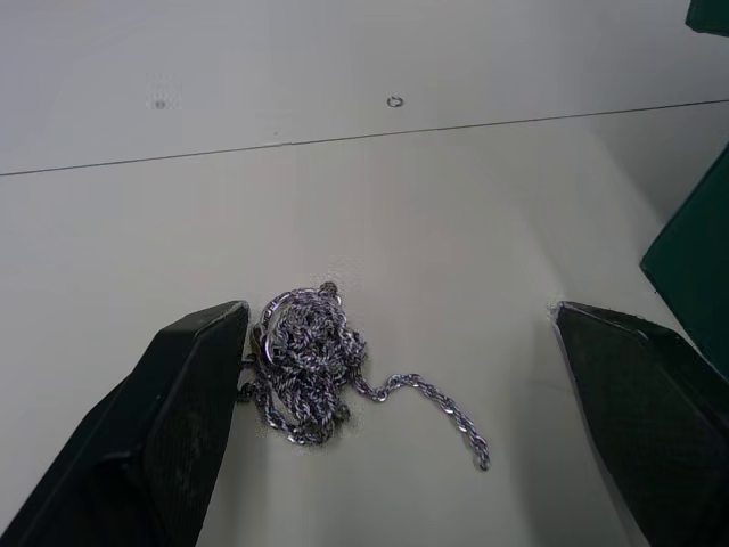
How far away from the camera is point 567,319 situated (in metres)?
0.099

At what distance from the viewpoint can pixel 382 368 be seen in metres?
0.101

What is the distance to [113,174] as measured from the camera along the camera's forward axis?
0.142 meters

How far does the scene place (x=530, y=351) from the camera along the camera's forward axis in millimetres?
103

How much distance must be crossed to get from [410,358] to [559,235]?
0.189 ft

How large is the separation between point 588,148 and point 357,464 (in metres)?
0.125

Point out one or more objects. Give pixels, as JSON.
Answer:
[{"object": "tangled chain", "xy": [313, 364]}]

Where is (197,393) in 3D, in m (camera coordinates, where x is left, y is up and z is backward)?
(0.026, -0.019, -0.070)

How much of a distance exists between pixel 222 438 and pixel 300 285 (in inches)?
1.65

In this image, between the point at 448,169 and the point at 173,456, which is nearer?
the point at 173,456

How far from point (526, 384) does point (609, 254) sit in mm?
48

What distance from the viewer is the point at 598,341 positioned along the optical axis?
0.274 ft

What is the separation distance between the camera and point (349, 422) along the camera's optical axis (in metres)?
0.094

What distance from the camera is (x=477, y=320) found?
0.356 feet

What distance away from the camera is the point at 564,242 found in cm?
12.3

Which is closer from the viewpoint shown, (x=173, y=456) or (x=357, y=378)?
(x=173, y=456)

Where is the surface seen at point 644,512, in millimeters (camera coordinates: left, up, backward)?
(-44, -37, -70)

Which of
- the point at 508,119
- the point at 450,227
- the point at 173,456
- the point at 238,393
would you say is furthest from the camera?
the point at 508,119
